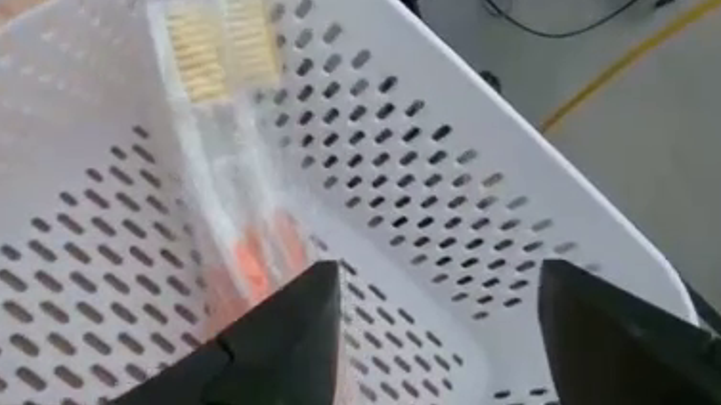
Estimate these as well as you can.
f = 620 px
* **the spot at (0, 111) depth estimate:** 14.4 cm
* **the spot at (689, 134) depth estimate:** 215.4 cm
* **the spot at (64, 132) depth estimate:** 17.9 cm
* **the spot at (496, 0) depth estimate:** 185.8 cm
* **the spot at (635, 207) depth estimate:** 181.6 cm
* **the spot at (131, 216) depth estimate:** 19.1 cm
